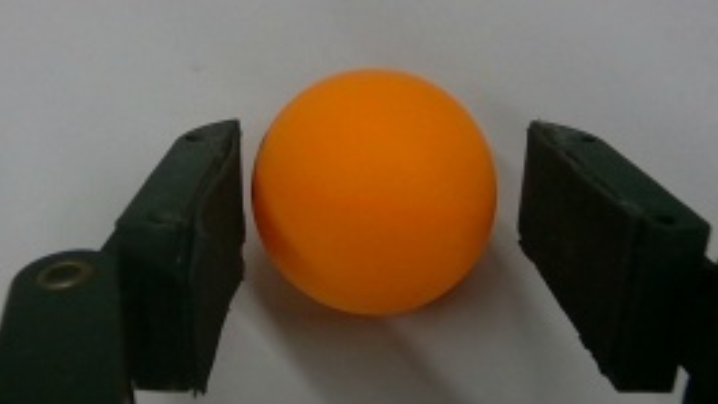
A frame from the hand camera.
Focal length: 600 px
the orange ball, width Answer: 34 millimeters
